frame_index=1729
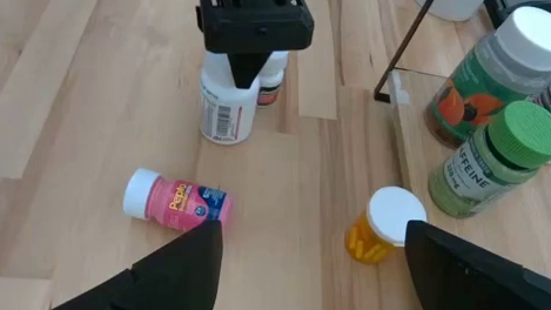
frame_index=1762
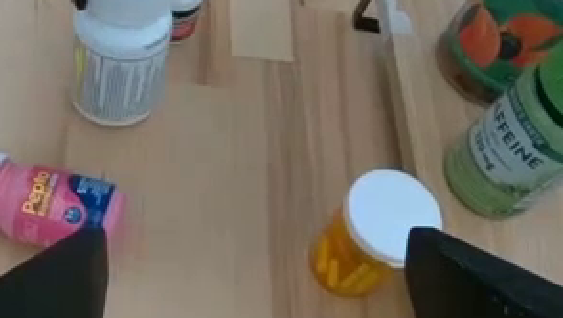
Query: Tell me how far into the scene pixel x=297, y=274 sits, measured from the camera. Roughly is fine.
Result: 33 centimeters
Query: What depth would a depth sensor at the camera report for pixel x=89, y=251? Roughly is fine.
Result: 9 centimeters
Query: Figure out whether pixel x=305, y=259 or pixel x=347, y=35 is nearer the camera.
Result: pixel x=305, y=259
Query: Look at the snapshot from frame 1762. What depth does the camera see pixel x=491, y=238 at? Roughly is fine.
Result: 32 centimeters
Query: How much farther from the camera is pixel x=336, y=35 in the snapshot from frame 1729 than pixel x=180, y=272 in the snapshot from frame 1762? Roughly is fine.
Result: 16 centimeters
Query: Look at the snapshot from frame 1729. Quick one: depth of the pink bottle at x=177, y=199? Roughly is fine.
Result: 28 centimeters
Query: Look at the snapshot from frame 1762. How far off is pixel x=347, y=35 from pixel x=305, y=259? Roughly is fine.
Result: 17 centimeters
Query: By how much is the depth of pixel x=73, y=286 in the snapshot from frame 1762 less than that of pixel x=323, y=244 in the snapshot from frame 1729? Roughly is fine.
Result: 24 centimeters
